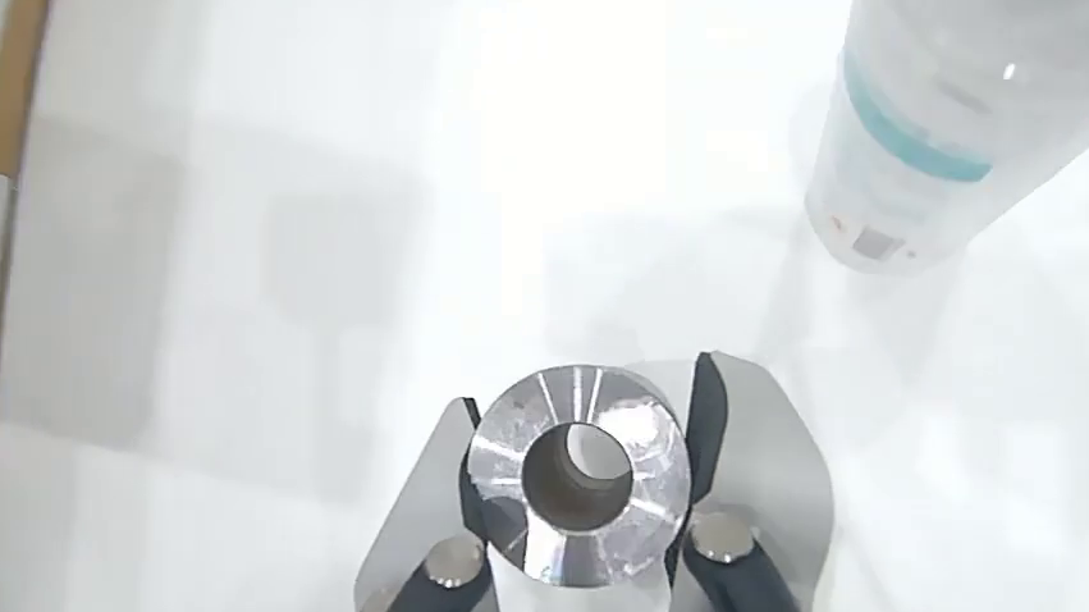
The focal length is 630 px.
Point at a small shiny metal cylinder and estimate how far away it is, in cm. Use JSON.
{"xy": [636, 502], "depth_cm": 9.8}
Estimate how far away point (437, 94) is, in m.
0.184
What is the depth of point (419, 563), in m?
0.090
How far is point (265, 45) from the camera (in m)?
0.199
